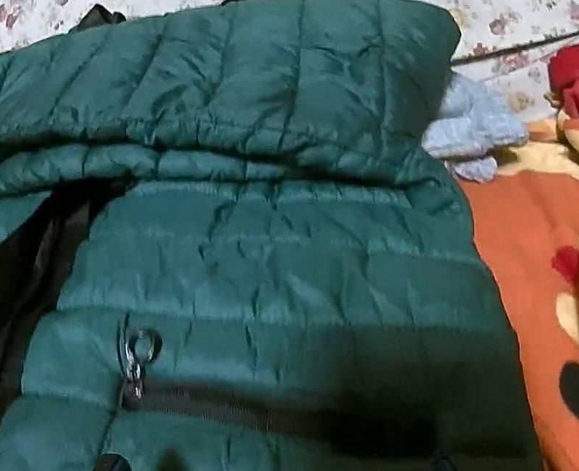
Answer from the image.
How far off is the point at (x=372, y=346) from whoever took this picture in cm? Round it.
16
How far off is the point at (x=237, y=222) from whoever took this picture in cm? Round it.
22
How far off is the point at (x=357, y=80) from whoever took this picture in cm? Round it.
25
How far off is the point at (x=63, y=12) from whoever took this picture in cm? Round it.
42
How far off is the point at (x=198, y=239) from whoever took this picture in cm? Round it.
21
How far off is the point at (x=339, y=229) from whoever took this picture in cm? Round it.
21
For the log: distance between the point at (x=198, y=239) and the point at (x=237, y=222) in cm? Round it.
2
